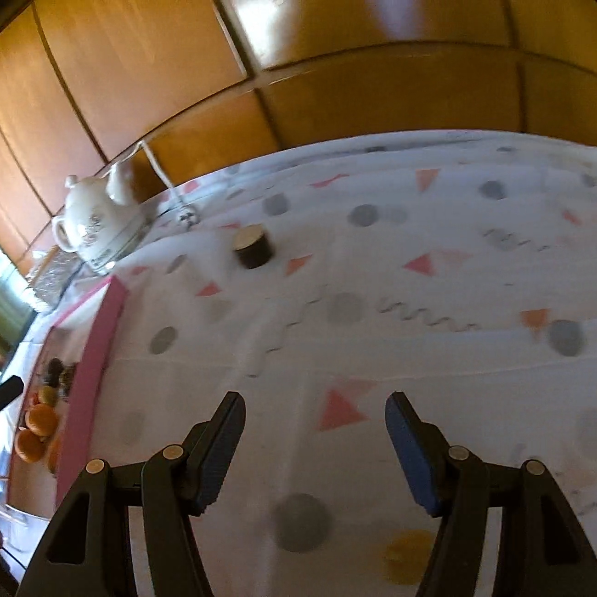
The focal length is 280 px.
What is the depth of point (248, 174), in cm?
39.2
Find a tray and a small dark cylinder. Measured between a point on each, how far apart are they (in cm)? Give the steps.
Tray: pixel (98, 349), depth ≈ 22.5 cm
Small dark cylinder: pixel (254, 248), depth ≈ 23.7 cm
Offset in the image plane ≈ 19.1 cm
Depth offset = 23.7 - 22.5 = 1.2 cm
Straight-line distance = sqrt(offset in the image plane^2 + depth offset^2) = sqrt(19.1^2 + 1.2^2) = 19.1 cm
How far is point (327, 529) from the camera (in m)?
0.107
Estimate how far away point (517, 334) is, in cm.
14.1
